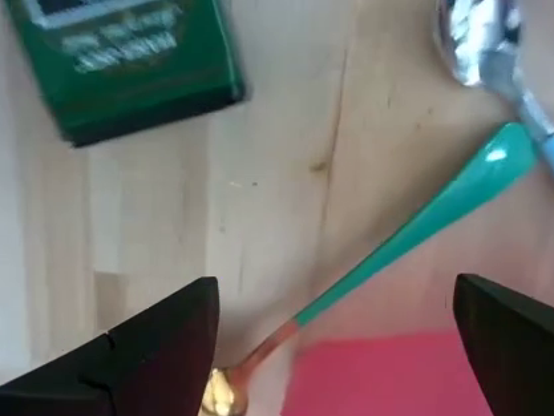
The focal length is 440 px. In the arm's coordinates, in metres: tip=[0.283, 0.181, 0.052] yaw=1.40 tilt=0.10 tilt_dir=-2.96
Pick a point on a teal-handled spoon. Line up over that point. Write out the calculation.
Teal-handled spoon: at (416, 235)
Where the gripper would land: (339, 233)
Gap right in the picture ≈ 0.027 m
Gap up in the picture ≈ 0.002 m
Picture right, in the arm's axes = (cos(yaw), sin(yaw)) = (cos(1.40), sin(1.40)) = (0.170, 0.985)
Picture up, in the arm's axes = (-sin(yaw), cos(yaw)) = (-0.985, 0.170)
Move = gap right * picture right + gap up * picture up = 0.027 * (0.170, 0.985) + 0.002 * (-0.985, 0.170) = (0.003, 0.027) m
Target = tip + move = (0.283, 0.181) + (0.003, 0.027) = (0.286, 0.208) m
Length of the move = sqrt(0.003^2 + 0.027^2) = 0.027 m
Lined up to begin with (within 0.02 m)? 0.027 >= 0.02, so no
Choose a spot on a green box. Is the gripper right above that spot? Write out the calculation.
Green box: at (122, 49)
Where the gripper would land: (339, 233)
Gap right in the picture ≈ -0.062 m
Gap up in the picture ≈ 0.062 m
Picture right, in the arm's axes = (cos(yaw), sin(yaw)) = (cos(1.40), sin(1.40)) = (0.170, 0.985)
Picture up, in the arm's axes = (-sin(yaw), cos(yaw)) = (-0.985, 0.170)
Move = gap right * picture right + gap up * picture up = -0.062 * (0.170, 0.985) + 0.062 * (-0.985, 0.170) = (-0.072, -0.051) m
Target = tip + move = (0.283, 0.181) + (-0.072, -0.051) = (0.211, 0.130) m
Length of the move = sqrt((-0.072)^2 + (-0.051)^2) = 0.088 m
Lined up (within 0.02 m)? 0.088 >= 0.02, so no
